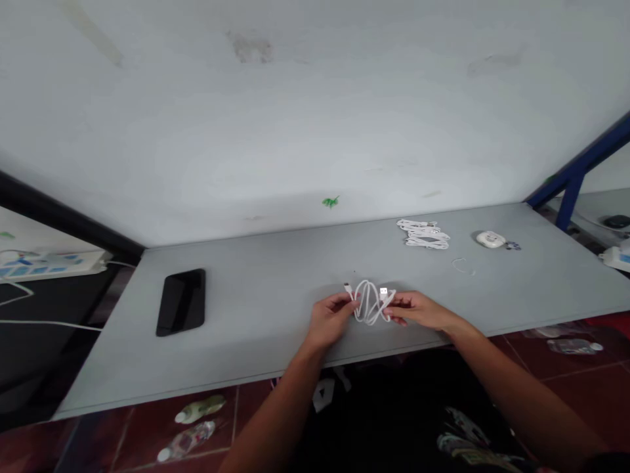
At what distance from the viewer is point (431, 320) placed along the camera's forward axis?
1.082 feet

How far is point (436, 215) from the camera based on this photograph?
0.56 m

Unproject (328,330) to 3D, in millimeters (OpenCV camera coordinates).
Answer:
(22, 197, 336)

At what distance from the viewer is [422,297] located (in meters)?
0.35

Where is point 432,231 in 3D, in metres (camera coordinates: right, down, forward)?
(0.310, -0.018, 0.518)

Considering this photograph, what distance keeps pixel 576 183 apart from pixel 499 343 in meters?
1.00

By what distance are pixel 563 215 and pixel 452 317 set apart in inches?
21.75

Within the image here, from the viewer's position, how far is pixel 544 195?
0.53 metres

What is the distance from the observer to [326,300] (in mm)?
381

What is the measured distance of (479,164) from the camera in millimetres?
505

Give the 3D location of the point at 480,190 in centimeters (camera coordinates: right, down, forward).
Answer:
(46.5, -17.0, 53.1)

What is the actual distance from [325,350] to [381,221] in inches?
16.01

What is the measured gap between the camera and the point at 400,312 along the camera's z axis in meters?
0.35

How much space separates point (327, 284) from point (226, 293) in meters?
0.22

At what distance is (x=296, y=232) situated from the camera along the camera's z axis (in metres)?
0.57

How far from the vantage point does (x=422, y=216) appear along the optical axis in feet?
1.85

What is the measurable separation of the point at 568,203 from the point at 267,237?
813 mm
